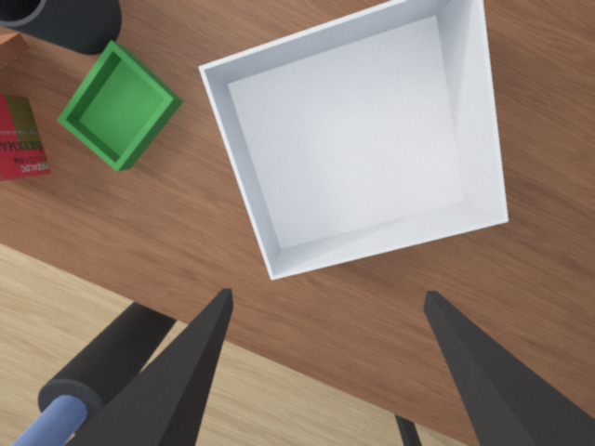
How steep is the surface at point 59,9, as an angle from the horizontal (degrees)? ~90 deg.
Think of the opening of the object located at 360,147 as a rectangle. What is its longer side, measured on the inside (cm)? ~20 cm.
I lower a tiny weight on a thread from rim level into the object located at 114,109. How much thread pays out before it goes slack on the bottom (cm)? ~2 cm.
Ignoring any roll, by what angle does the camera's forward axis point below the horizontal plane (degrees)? ~74 deg.
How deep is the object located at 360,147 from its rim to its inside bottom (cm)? ~7 cm.
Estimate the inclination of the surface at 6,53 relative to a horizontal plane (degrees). ~90 deg.
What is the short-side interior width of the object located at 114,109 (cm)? ~6 cm.
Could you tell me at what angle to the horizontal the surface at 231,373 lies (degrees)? ~0 deg.
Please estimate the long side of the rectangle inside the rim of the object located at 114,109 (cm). ~8 cm.
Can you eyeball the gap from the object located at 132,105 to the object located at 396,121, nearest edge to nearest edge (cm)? ~5 cm.
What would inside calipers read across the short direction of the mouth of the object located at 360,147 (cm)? ~18 cm.
